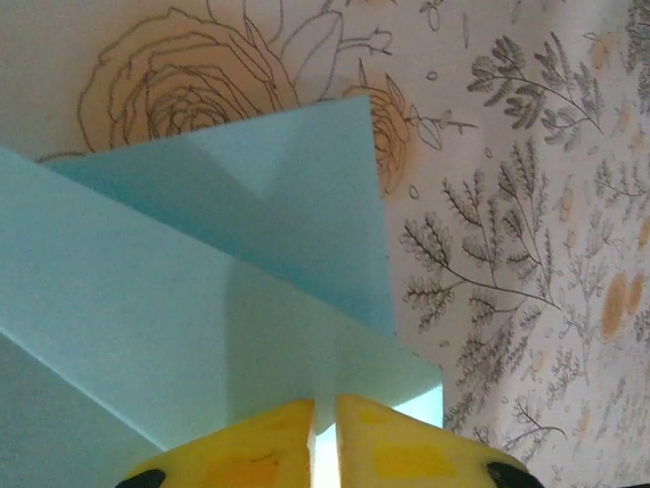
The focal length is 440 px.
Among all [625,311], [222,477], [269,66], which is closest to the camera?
[222,477]

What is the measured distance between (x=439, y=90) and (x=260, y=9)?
0.185 feet

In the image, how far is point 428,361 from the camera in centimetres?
13.3

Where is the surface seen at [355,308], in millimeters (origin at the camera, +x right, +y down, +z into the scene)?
(7, 15, 105)

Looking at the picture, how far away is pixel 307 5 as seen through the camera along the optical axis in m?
0.09

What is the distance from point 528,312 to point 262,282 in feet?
0.44

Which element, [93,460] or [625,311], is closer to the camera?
[93,460]

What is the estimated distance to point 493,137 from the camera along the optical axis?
139 mm

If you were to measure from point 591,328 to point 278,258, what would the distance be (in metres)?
0.21

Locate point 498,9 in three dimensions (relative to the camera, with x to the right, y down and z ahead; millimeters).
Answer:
(50, -68, 130)

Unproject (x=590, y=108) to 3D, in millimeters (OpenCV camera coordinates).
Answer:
(111, -57, 187)

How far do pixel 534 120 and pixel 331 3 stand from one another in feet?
0.32

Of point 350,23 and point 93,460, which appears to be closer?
point 93,460

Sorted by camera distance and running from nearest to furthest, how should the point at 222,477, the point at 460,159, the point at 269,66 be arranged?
the point at 222,477, the point at 269,66, the point at 460,159

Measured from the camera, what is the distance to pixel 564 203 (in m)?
0.18

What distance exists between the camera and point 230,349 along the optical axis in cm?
7.8

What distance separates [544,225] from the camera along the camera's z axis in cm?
17.3

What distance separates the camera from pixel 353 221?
9.7 cm

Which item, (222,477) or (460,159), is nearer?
(222,477)

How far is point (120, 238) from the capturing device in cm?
6.3

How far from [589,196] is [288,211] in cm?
17.0

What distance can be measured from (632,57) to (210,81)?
0.22 metres

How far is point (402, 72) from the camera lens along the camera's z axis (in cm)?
10.7
